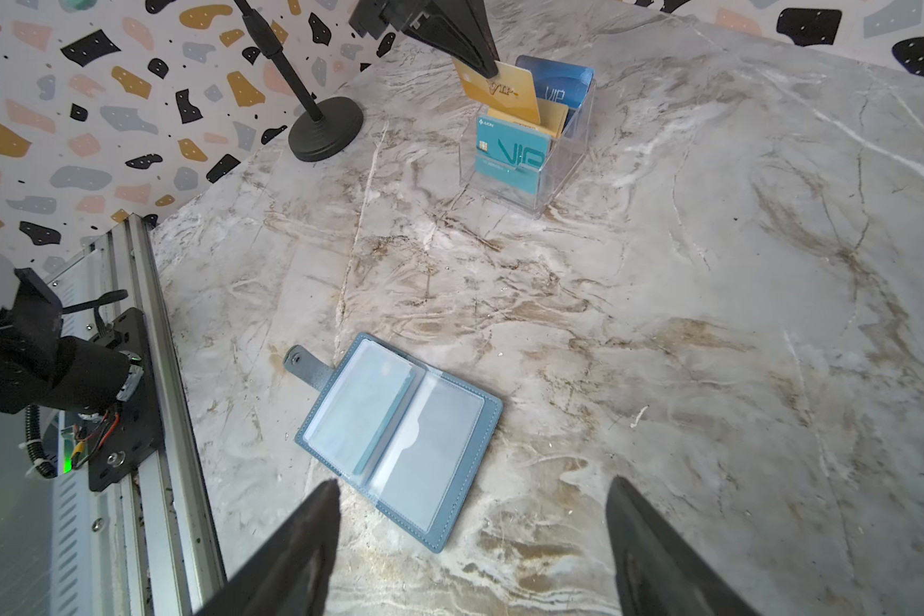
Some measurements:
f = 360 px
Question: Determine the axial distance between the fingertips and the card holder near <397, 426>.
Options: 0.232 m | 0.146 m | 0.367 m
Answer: 0.146 m

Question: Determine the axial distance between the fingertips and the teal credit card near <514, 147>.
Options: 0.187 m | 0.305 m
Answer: 0.305 m

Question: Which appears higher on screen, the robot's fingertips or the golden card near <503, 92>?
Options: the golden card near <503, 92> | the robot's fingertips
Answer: the golden card near <503, 92>

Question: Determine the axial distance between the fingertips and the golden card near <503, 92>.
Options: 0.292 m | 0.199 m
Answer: 0.292 m

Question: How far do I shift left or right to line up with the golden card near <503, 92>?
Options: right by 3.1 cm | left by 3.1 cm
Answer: right by 3.1 cm

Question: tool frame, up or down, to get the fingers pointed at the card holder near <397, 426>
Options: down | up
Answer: down

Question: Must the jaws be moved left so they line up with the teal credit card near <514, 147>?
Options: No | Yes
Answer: No

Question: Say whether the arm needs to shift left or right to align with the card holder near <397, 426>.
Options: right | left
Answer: left

